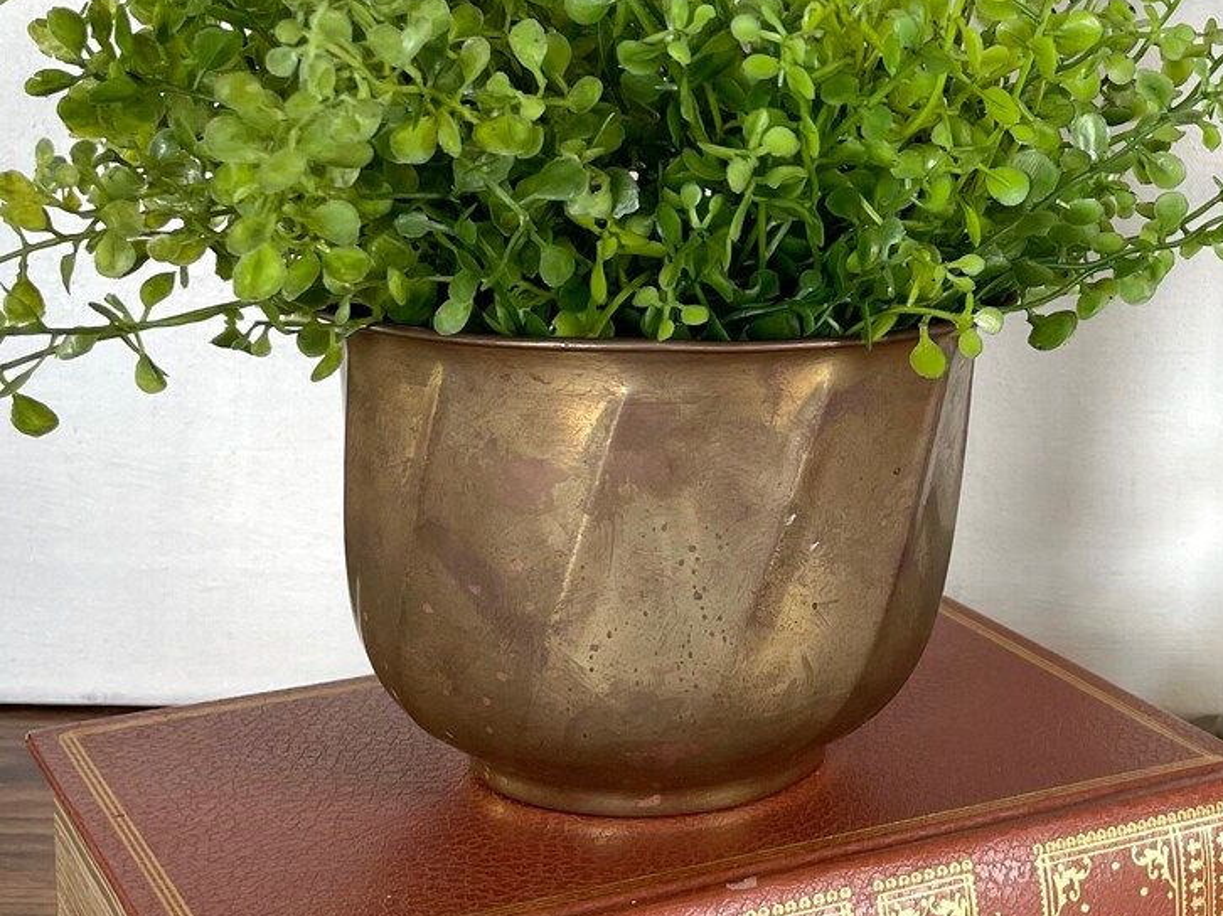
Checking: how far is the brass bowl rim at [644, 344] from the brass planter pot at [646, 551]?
roughly 4 centimetres

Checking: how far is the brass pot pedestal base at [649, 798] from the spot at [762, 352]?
roughly 11 centimetres

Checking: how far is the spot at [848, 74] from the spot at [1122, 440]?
roughly 34 centimetres

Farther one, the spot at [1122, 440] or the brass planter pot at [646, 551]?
the spot at [1122, 440]

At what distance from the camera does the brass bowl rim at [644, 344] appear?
roughly 57 centimetres

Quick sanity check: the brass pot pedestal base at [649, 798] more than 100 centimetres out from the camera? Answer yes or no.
no

